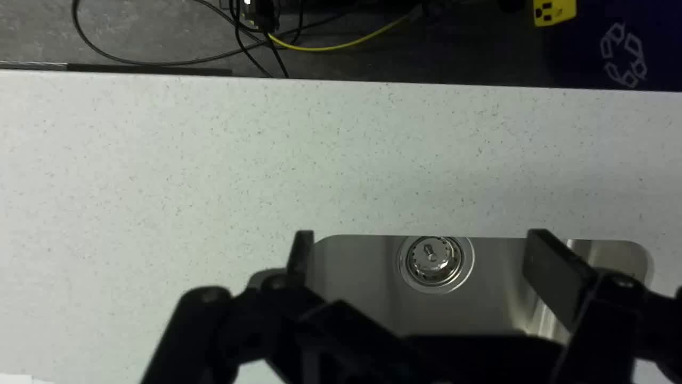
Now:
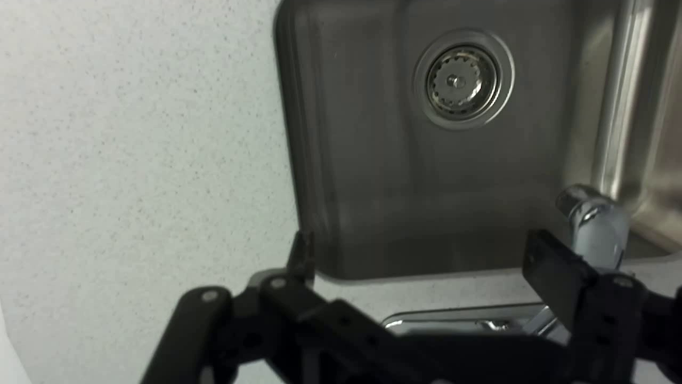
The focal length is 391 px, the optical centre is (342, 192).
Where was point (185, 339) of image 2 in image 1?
on the gripper
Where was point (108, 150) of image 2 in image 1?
hidden
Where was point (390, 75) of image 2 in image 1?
[380, 250]
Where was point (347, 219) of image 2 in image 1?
hidden
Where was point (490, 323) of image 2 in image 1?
out of view
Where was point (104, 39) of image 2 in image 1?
[182, 263]
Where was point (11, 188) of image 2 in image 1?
[87, 349]
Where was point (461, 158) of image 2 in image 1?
[430, 314]
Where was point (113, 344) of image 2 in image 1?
out of view
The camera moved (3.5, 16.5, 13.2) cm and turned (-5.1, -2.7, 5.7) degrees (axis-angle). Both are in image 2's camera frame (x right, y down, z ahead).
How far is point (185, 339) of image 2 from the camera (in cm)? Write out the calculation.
In image 1: it moves with the camera, so can't triangulate
Depth ≈ 9.2 cm
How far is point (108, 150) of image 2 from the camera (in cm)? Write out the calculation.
In image 1: hidden, so can't triangulate
Depth ≈ 32.0 cm
